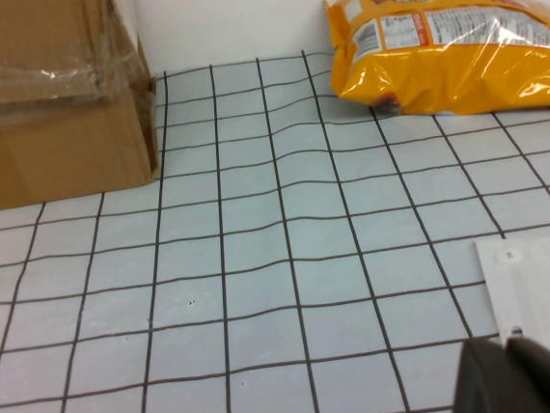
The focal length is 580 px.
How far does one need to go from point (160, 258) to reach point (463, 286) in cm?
19.0

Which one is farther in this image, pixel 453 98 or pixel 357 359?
pixel 453 98

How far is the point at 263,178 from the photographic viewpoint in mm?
433

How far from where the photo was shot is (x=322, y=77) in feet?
1.748

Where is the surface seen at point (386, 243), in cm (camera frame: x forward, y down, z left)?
(37.9, 2.4, -7.2)

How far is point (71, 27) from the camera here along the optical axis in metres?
0.341

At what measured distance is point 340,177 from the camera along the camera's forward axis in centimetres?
42.9

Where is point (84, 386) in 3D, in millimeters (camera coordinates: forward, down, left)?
(313, 98, 103)

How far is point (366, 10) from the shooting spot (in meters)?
0.474

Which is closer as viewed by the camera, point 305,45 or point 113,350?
point 113,350

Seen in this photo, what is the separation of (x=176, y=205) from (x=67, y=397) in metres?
0.154

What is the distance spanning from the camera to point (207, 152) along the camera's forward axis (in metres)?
0.460

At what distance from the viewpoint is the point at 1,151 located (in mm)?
390

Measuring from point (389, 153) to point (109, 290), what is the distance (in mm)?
229

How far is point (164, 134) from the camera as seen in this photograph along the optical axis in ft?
1.579

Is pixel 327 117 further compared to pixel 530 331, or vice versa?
pixel 327 117

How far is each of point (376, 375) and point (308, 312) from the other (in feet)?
0.179
